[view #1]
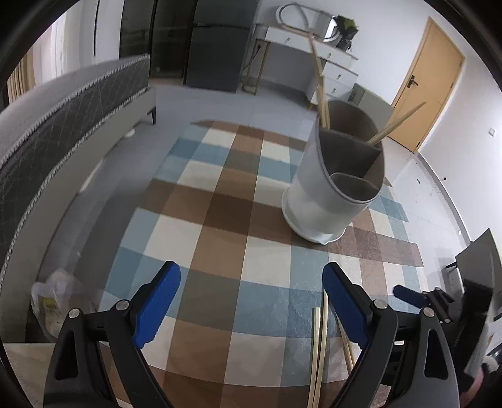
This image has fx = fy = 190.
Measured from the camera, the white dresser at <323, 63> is 1.26m away.
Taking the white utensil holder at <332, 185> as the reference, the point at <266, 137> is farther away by 0.24m.
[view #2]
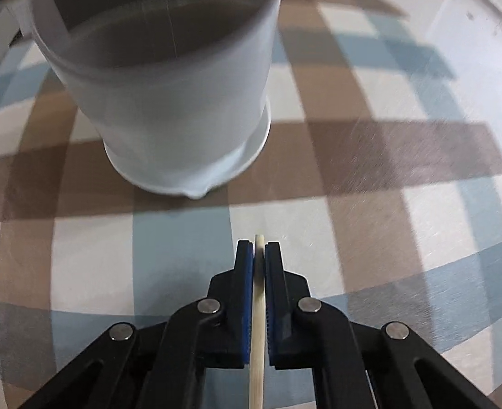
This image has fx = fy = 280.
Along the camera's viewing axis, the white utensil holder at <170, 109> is 0.10m out.
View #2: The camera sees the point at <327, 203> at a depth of 0.18m.
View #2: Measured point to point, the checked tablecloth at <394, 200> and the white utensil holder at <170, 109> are 0.16m apart.
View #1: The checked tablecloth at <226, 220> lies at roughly 0.27m from the camera.
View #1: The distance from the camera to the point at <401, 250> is 0.32m.
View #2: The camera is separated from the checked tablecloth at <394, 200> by 0.18m.
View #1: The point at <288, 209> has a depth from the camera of 0.27m.
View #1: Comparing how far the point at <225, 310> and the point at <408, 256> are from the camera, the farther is the point at <408, 256>.
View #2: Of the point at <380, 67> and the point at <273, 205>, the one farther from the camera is the point at <380, 67>.
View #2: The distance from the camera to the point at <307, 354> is 0.07m.
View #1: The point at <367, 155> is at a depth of 0.22m.
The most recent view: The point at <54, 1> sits 0.08m from the camera.
